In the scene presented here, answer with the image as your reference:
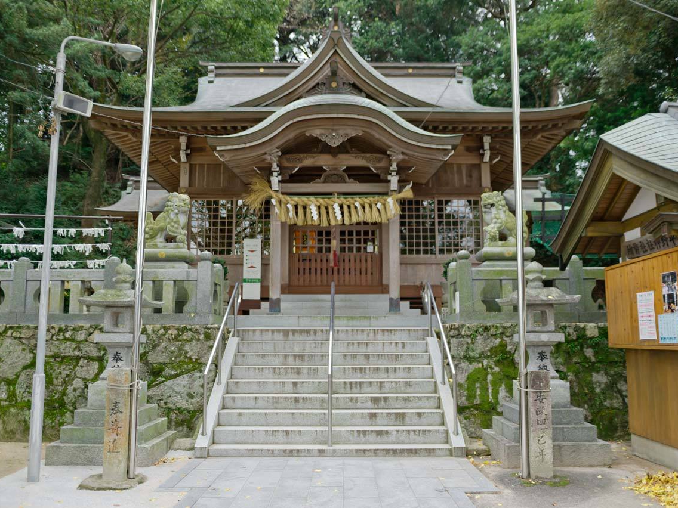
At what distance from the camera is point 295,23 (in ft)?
109

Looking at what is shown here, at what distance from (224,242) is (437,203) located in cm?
525

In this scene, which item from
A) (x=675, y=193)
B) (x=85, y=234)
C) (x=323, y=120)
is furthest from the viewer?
(x=85, y=234)

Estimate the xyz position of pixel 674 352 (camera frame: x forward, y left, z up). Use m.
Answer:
(6.34, -3.89, -1.14)

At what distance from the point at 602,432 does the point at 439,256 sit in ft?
19.1

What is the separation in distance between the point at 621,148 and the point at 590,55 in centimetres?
1895

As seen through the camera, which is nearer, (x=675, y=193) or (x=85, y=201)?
(x=675, y=193)

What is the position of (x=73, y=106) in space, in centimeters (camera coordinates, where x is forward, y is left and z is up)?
(649, 314, 175)

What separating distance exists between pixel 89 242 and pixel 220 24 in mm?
10192

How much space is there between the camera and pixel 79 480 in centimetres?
599

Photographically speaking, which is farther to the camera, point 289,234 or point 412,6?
point 412,6

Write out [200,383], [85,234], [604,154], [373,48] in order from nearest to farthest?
1. [604,154]
2. [200,383]
3. [85,234]
4. [373,48]

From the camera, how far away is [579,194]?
25.5 feet

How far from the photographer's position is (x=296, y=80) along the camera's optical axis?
12877mm

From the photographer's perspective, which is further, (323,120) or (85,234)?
(85,234)

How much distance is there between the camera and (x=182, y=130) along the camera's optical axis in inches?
490

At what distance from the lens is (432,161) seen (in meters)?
11.4

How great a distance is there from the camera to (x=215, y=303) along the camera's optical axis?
9505 millimetres

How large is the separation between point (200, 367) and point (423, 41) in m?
28.2

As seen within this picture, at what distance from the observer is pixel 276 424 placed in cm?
756

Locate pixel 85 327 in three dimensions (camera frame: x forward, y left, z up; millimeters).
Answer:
(8587, 3971, -1146)

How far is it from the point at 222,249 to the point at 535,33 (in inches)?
737

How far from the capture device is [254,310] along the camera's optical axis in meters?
12.3
